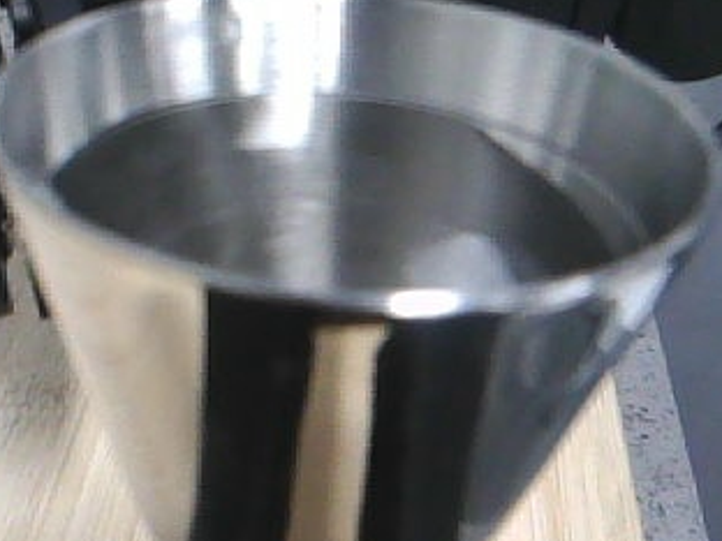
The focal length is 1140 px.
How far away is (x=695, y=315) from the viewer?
2.939 feet

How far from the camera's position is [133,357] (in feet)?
0.216

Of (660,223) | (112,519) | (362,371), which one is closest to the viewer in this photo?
(362,371)

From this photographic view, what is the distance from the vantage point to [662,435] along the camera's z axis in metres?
0.285

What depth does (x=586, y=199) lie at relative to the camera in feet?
0.315

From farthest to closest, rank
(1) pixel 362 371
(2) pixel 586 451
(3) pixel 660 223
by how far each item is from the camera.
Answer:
(2) pixel 586 451 > (3) pixel 660 223 > (1) pixel 362 371

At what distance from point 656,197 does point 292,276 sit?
0.030m

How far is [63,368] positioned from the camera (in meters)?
0.236

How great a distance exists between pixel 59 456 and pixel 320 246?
13.7cm

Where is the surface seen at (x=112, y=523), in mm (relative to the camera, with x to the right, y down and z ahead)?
(-46, 47, 206)

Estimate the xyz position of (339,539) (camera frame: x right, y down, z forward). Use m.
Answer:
(-0.001, 0.017, 0.071)

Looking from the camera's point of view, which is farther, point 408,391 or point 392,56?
point 392,56

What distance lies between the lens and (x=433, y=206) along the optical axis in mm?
101

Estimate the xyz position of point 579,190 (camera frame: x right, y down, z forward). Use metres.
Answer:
(0.018, -0.007, 0.097)

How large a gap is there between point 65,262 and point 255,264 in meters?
0.030

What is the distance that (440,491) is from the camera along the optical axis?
0.229ft

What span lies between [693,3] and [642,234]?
0.581 ft

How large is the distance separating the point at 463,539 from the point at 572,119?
38 mm

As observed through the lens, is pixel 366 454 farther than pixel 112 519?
No

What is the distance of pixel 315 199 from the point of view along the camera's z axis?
0.099 meters

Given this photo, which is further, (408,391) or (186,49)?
(186,49)

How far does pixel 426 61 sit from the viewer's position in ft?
0.325

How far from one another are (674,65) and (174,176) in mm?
195
